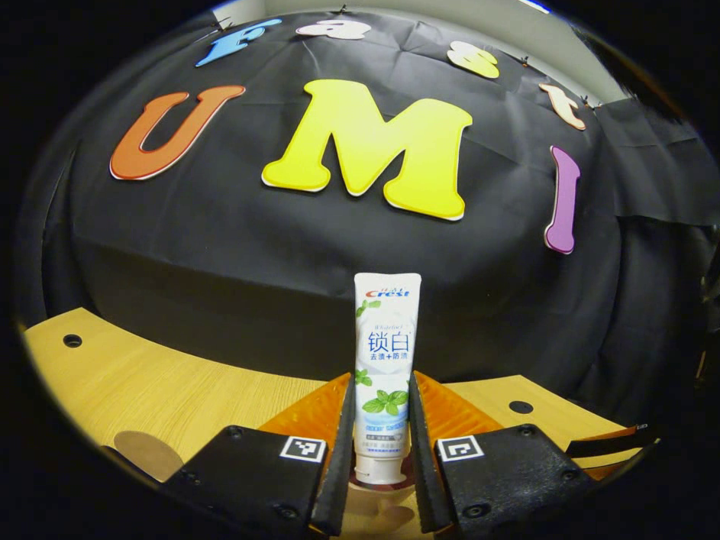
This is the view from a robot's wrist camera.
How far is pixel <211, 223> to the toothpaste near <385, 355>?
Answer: The distance of pixel <211, 223> from the toothpaste near <385, 355> is about 37.0 centimeters.
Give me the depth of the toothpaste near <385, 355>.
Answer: Along the camera's viewing axis, the toothpaste near <385, 355> is 11.6 centimeters out.
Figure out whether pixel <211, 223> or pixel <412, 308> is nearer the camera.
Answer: Of pixel <412, 308> and pixel <211, 223>, the lower depth value goes to pixel <412, 308>.
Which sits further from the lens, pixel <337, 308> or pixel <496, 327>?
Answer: Depth comparison of pixel <496, 327> and pixel <337, 308>: the farther is pixel <496, 327>.
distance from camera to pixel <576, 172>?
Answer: Pixel <576, 172> appears at a camera distance of 47.2 centimeters.
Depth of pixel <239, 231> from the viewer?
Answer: The depth of pixel <239, 231> is 35.0 centimeters.
